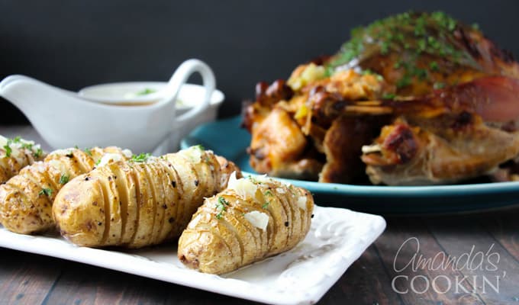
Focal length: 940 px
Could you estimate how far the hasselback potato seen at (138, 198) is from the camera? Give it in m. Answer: 0.480
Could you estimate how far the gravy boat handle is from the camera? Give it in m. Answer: 0.738
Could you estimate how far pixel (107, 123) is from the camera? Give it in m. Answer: 0.676
